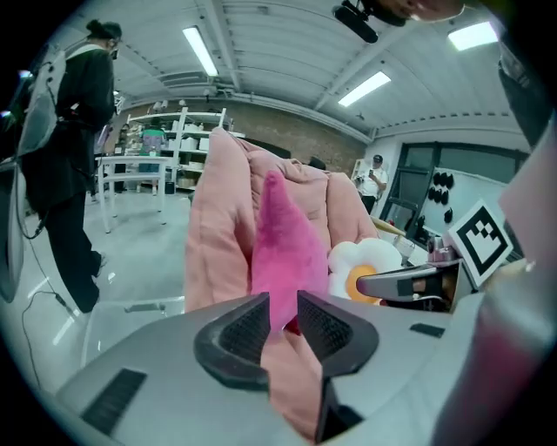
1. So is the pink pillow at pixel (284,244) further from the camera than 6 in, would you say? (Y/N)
Y
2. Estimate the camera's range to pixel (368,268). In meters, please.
0.377 m
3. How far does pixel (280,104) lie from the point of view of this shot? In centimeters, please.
242.9 cm
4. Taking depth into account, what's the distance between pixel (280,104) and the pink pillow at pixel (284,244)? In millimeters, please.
3620 mm
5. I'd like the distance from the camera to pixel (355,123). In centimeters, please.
275.6 cm
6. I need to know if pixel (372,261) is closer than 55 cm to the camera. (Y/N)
Y
